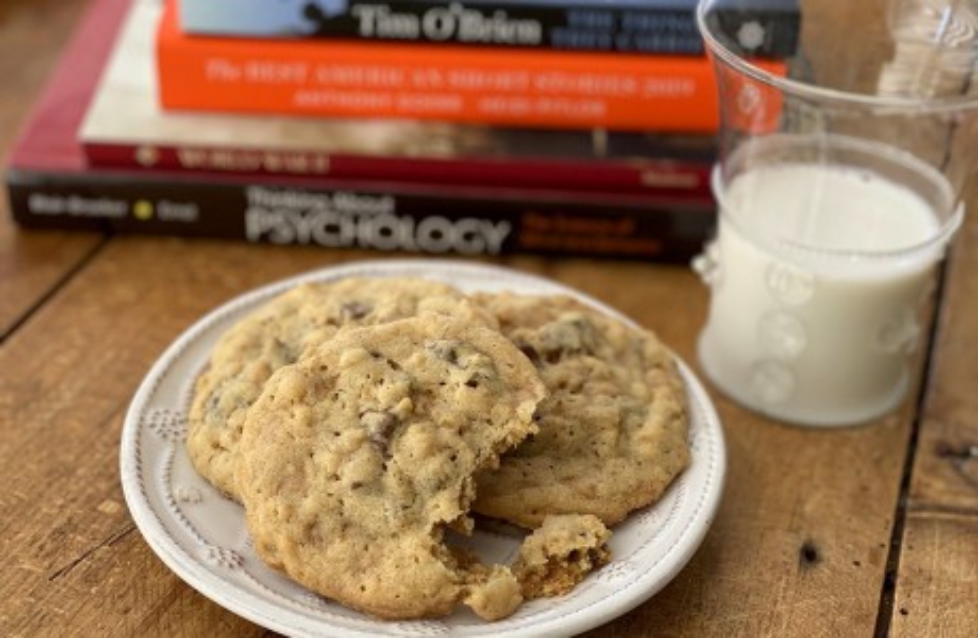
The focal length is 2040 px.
Q: Give the depth of the book spine at pixel column 364, row 213 relative to the camera. In inches, please.
A: 29.2
Q: distance from camera to the stack of cookie at pixel column 434, row 437? In inches, please.
A: 22.1
Q: Of pixel column 390, row 403 and the milk, is the latter farther from the camera? (yes/no)
A: Yes
